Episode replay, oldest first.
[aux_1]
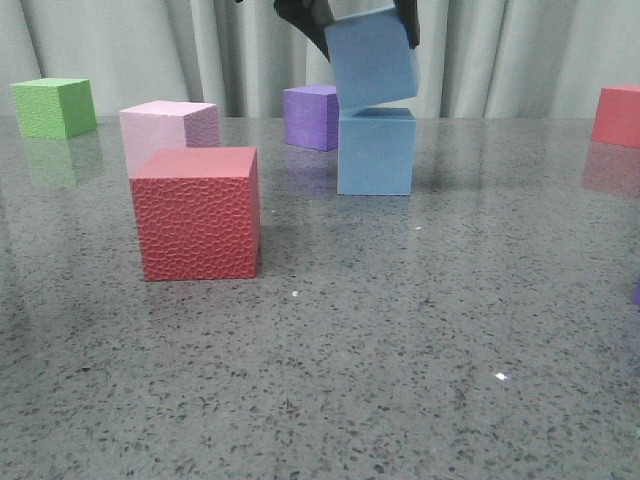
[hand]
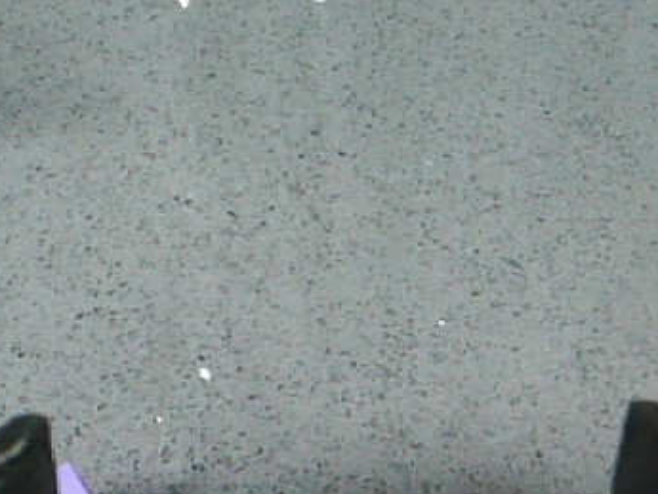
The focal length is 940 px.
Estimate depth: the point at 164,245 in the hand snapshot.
0.342 m.

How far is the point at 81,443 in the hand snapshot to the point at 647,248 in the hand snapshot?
0.211 m.

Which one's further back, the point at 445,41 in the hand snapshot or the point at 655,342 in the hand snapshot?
The point at 445,41 in the hand snapshot.

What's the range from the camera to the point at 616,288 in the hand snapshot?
0.339 m.

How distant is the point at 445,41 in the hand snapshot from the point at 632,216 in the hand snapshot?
0.107 m.

